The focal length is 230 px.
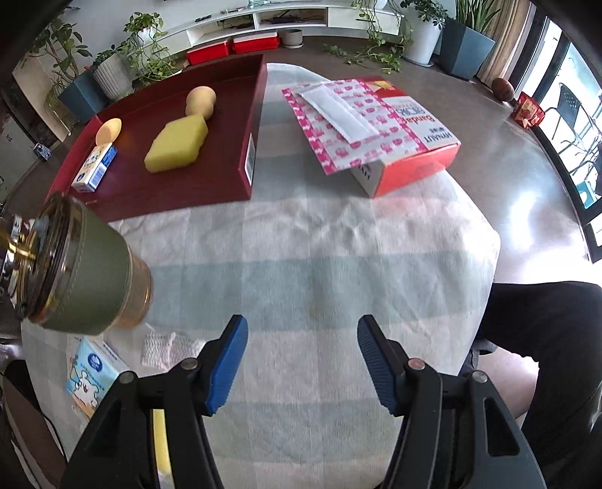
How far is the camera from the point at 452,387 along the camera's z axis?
0.063 meters

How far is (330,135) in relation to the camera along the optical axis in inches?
6.13

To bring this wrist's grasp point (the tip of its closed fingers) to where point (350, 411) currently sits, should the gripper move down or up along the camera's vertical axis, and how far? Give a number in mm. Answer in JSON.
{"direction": "down", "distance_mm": 69}

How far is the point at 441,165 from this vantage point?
0.596 feet

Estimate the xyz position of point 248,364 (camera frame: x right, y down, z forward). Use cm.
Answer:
(-3.8, 7.3, 14.9)

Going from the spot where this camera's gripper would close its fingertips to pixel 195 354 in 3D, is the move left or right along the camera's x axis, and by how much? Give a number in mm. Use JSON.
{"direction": "left", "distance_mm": 73}

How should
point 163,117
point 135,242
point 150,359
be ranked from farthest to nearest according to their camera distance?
point 163,117, point 135,242, point 150,359

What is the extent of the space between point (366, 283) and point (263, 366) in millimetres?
96

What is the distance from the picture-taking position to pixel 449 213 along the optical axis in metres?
0.181

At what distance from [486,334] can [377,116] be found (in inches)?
16.72

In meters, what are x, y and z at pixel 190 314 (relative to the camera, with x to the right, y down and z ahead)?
(-0.087, 0.041, 0.161)

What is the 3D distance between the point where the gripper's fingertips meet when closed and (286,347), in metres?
0.035

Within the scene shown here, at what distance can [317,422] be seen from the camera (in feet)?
0.438

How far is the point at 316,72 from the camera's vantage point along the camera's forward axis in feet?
3.357

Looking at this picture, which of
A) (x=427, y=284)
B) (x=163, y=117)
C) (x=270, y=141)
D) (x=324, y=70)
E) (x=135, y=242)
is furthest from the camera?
(x=324, y=70)

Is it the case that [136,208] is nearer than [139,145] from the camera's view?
Yes

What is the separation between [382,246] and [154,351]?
0.190m

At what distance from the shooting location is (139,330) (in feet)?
0.514

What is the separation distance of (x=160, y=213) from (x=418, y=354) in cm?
25.8

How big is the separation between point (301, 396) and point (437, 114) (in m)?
1.371

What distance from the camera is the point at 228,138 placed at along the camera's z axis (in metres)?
0.218

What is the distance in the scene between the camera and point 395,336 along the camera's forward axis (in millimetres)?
151

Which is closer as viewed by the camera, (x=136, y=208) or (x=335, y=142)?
(x=335, y=142)

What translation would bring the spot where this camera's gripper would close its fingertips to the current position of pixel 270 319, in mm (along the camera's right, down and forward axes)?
(-23, 5, 30)

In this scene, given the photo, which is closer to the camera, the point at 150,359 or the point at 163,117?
the point at 150,359

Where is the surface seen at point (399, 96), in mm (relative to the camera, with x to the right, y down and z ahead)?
(99, -168, 175)

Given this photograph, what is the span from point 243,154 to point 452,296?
20.2cm
